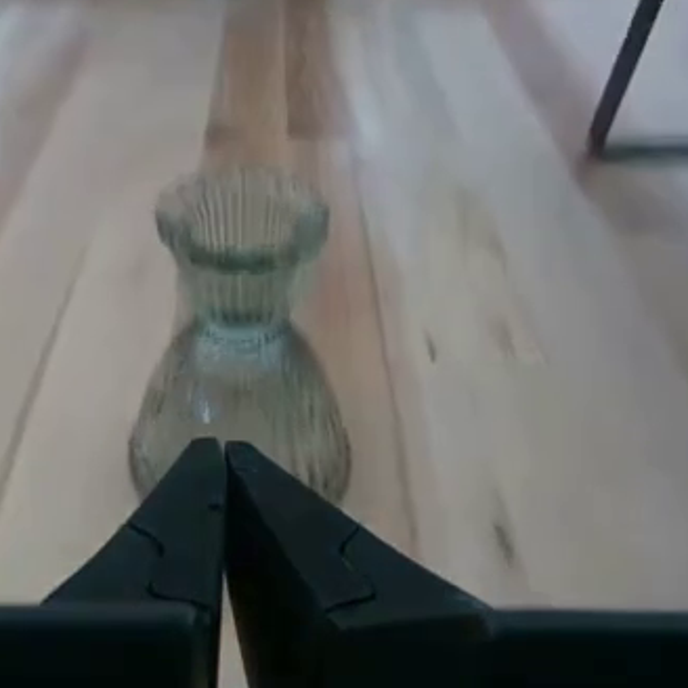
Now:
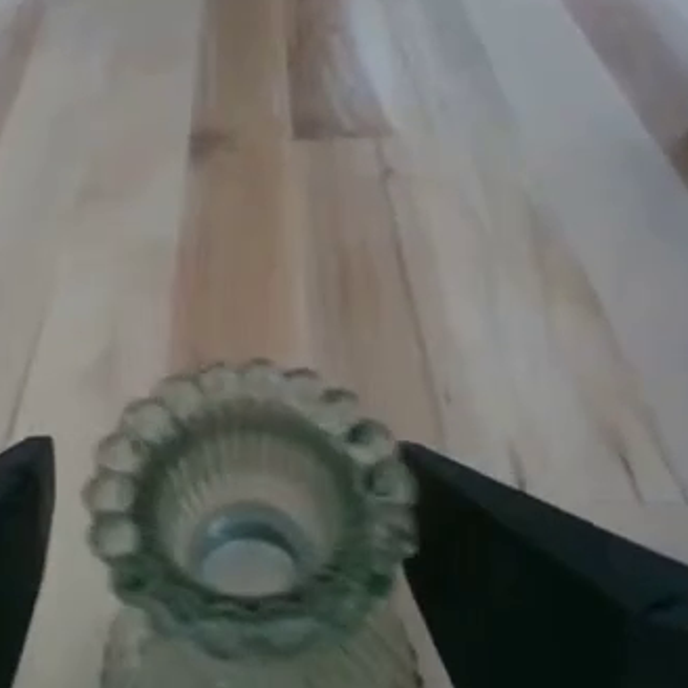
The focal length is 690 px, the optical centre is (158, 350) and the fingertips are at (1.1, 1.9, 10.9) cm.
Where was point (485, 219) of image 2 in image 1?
[427, 198]
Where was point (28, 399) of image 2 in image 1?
[77, 292]
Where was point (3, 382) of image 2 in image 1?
[58, 281]
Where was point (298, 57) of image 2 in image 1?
[295, 81]
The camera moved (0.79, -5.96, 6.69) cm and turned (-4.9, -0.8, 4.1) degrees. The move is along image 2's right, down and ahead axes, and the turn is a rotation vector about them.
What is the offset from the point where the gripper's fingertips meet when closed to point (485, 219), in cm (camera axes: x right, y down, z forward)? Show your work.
In image 1: (427, 198)
Lens distortion: small
Corrected for the turn = (427, 198) rotated by (4.9, 0.8, -4.1) degrees = (431, 114)
Shift in y = 114 - 219 = -105 px
Pixels from centre = 114 - 350 = -236 px
Depth = (focal length × move down - pixels from centre × move ahead) / shift = (690 × (-5.96) - (-236) × 6.69) / (-105) = (-4112.4 - (-1578.84)) / (-105) = -2533.56 / (-105) = 24.1 cm
Right of the camera = (x - centre x) × depth / focal length = (485 - 158) × 24.1 / 690 = 11.4 cm
Down from the camera = (y - centre y) × depth / focal length = (219 - 350) × 24.1 / 690 = -4.6 cm
From the fingertips = (right, down, depth) - fingertips = (11.4, -4.6, 24.1) - (1.1, 1.9, 10.9) = (10.3, -6.5, 13.2) cm
Between the fingers? no
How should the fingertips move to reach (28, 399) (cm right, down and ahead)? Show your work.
In image 1: (77, 292)
Lens distortion: small
Corrected for the turn = (77, 292) rotated by (4.9, 0.8, -4.1) degrees = (80, 238)
Shift in y = 238 - 399 = -161 px
Pixels from centre = 238 - 350 = -112 px
Depth = (focal length × move down - pixels from centre × move ahead) / shift = (690 × (-5.96) - (-112) × 6.69) / (-161) = (-4112.4 - (-749.28)) / (-161) = -3363.12 / (-161) = 20.9 cm
Right of the camera = (x - centre x) × depth / focal length = (28 - 158) × 20.9 / 690 = -3.9 cm
Down from the camera = (y - centre y) × depth / focal length = (399 - 350) × 20.9 / 690 = 1.5 cm
From the fingertips = (right, down, depth) - fingertips = (-3.9, 1.5, 20.9) - (1.1, 1.9, 10.9) = (-5.0, -0.4, 10.0) cm
Between the fingers? no
